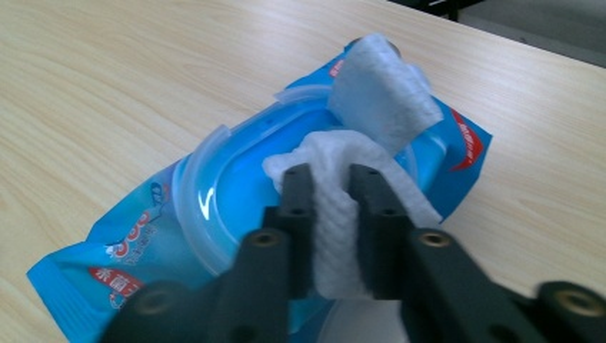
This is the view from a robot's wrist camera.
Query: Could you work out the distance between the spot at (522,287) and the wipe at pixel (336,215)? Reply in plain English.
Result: It's about 155mm.
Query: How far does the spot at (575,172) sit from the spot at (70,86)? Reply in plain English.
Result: Looks like 385mm.
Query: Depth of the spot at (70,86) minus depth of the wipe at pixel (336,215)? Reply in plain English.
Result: The spot at (70,86) is 168mm farther back.
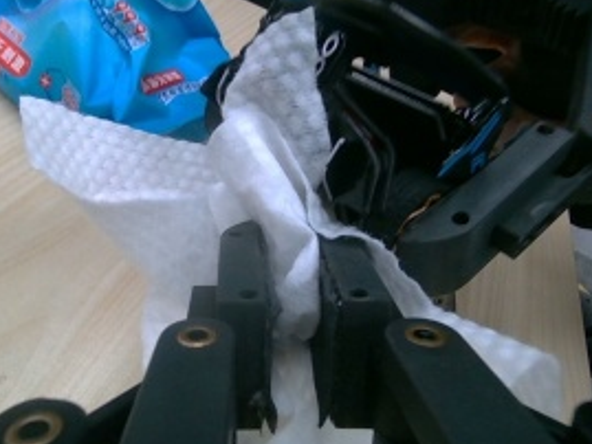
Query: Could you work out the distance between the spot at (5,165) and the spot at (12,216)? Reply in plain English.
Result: It's about 35mm.
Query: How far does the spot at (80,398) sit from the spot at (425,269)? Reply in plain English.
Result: Looks like 133mm.
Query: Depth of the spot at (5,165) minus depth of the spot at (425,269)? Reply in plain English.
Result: The spot at (5,165) is 124mm farther back.
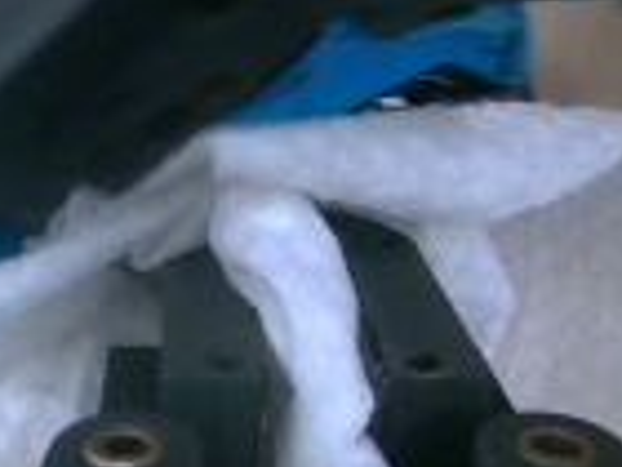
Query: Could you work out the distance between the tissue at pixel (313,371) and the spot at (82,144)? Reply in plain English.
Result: It's about 26mm.
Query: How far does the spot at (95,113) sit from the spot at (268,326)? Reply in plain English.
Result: Looks like 23mm.
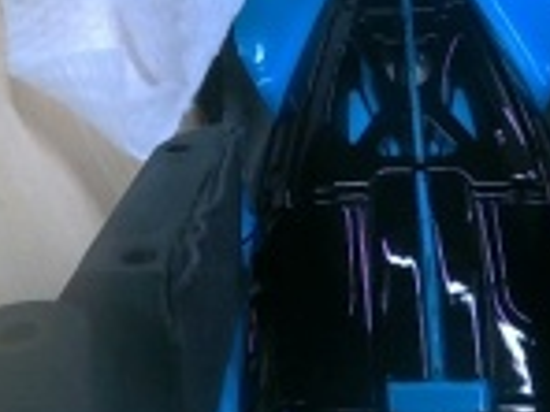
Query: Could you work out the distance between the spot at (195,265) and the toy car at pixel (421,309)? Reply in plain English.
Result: It's about 25mm.
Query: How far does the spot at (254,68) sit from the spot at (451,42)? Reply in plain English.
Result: Looks like 26mm.
